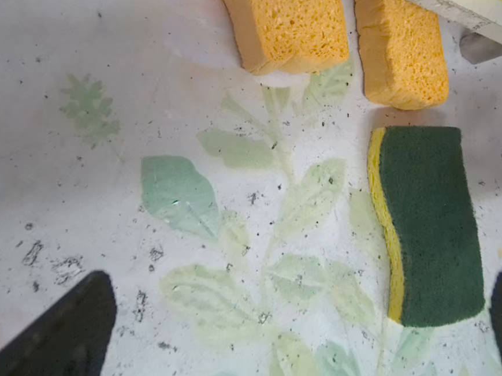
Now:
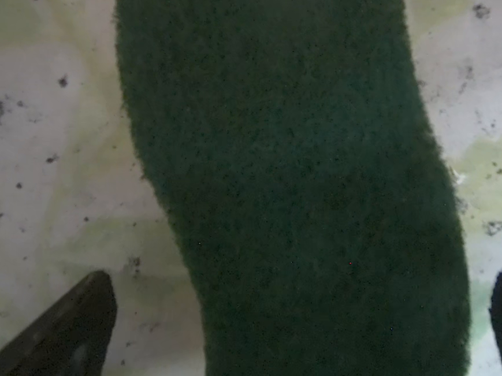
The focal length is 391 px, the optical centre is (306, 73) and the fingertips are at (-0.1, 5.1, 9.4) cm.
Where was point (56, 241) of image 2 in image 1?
[270, 263]
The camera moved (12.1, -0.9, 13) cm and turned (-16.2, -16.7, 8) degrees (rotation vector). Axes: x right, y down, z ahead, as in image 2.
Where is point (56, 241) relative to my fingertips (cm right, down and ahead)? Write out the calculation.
In image 1: (270, 263)
Lens distortion: small
Without the rotation = (270, 263) rotated by (16.2, 16.7, -8) degrees = (401, 138)
Disparity in x = 401 − 56 = 345 px
Pixels from centre = 401 − 306 = 95 px
Depth = (focal length × move right − pixels from centre × move ahead) ÷ disparity = (391 × 12.1 − 95 × 13) ÷ 345 = (4731.1 − 1235) ÷ 345 = 3496.1 ÷ 345 = 10.1 cm
Right of the camera ≈ -6.5 cm
Down from the camera ≈ 4.1 cm
Offset = (right, down, depth) − fingertips = (-6.5, 4.1, 10.1) − (-0.1, 5.1, 9.4) = (-6.4, -1.0, 0.7) cm
Between the fingers? no
